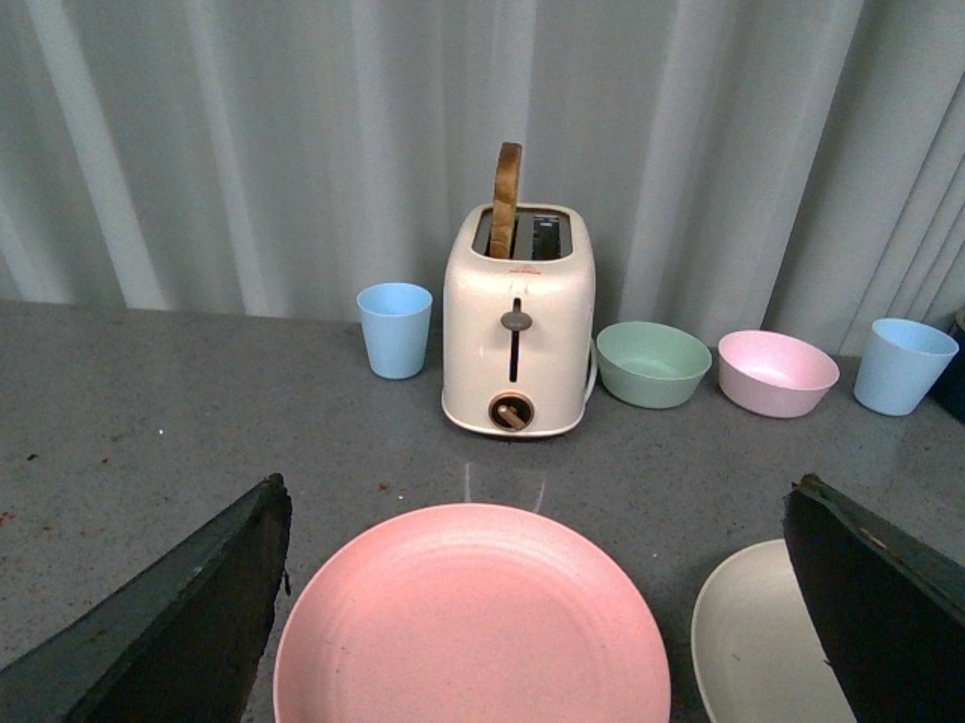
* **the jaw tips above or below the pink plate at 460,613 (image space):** above
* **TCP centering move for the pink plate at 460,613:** left 2.3 cm; down 27.2 cm
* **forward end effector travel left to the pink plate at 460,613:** 18.9 cm
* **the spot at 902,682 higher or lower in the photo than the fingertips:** lower
